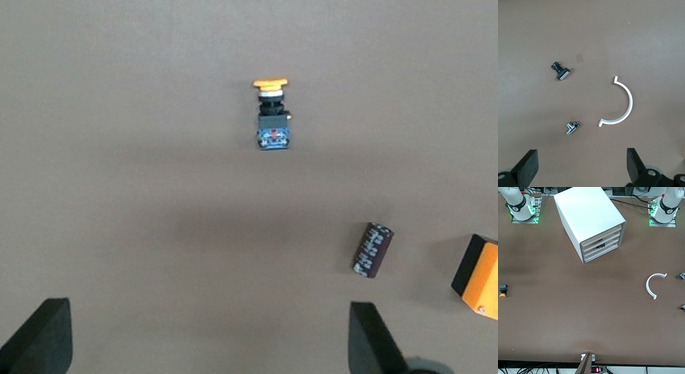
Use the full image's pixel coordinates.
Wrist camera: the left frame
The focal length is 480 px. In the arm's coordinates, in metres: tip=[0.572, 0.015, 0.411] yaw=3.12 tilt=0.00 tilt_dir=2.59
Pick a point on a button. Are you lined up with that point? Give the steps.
Button: at (272, 115)
Going straight down, the gripper lands at: (232, 149)
Error right in the image ≈ 0.045 m
Error up in the image ≈ 0.042 m
Image right, in the arm's axes = (cos(yaw), sin(yaw)) = (cos(3.12), sin(3.12)) = (-1.000, 0.022)
Image up, in the arm's axes = (-sin(yaw), cos(yaw)) = (-0.022, -1.000)
Move = error right × image right + error up × image up = 0.045 × (-1.000, 0.022) + 0.042 × (-0.022, -1.000) = (-0.046, -0.041) m
Target = tip + move = (0.572, 0.015) + (-0.046, -0.041) = (0.526, -0.026) m
Distance to move = √((-0.046)² + (-0.041)²) = 0.062 m
Lined up (within 0.02 m)? 0.062 ≥ 0.02, so no
